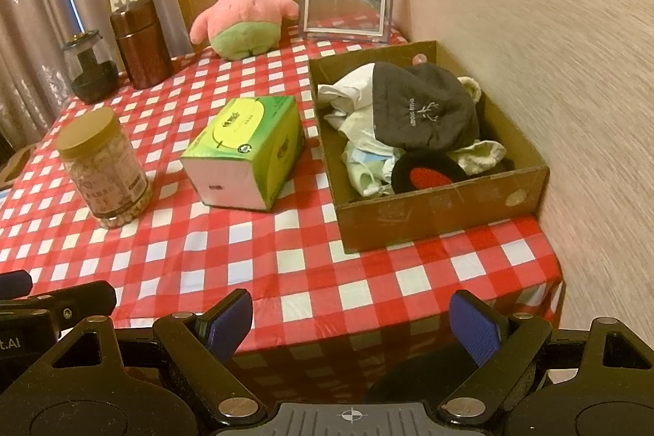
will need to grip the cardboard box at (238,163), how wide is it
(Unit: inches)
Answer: 4.4 inches
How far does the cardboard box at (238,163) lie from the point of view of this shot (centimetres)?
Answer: 37.9 centimetres
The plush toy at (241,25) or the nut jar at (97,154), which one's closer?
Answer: the nut jar
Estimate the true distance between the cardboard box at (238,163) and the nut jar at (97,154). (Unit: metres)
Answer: 0.187 metres
